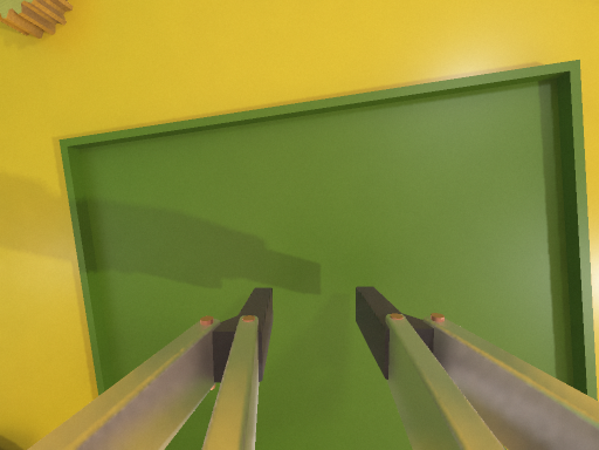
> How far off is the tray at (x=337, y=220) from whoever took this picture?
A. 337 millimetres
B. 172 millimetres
B
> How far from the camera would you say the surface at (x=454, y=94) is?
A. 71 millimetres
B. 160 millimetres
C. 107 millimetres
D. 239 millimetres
B
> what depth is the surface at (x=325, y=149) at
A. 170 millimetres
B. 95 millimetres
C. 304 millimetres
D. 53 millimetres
A
